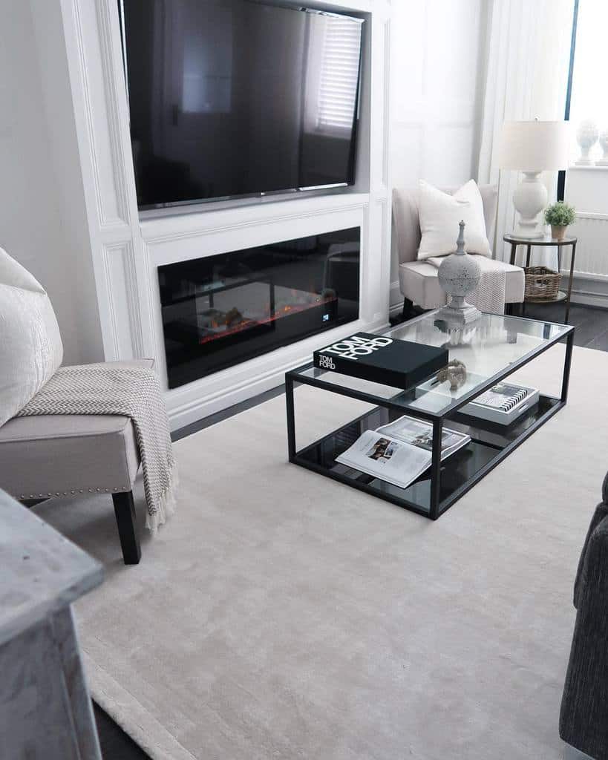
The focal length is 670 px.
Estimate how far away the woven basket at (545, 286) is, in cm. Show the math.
Edges: (525, 283), (560, 283)
Real span ≈ 24.0 cm
Span in the image = 560 - 525 = 35 px
Distance = focal length · real span / span in the image = 670 · 24.0 / 35 = 459.4 cm
